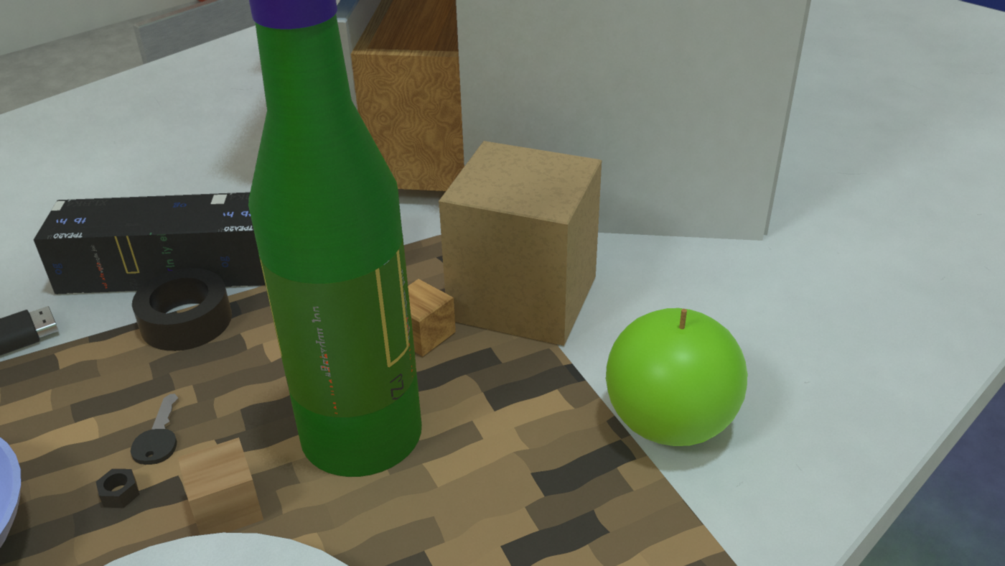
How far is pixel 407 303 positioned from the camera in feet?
1.352

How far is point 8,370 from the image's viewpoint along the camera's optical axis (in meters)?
0.506

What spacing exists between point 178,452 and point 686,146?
32.6 cm

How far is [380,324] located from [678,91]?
0.240m

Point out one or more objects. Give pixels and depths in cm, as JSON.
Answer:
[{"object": "bottle", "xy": [332, 250], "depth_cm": 36.3}]

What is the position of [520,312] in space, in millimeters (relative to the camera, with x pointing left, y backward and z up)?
(-10, -508, -16)

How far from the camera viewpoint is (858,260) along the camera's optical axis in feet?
1.869

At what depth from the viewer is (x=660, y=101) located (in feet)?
1.765

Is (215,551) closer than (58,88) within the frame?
Yes

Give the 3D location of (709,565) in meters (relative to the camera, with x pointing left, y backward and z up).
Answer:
(-0.088, -0.400, -0.120)

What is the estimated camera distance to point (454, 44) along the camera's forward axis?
79.4cm

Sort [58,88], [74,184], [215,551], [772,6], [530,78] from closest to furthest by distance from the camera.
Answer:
[215,551], [772,6], [530,78], [74,184], [58,88]

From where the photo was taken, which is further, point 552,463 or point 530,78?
point 530,78

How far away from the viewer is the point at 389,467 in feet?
1.462

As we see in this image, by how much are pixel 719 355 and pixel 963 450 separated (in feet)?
4.848

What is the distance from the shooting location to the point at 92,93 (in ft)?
2.519

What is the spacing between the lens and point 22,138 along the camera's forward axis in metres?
0.710

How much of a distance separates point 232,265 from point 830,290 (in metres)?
0.348
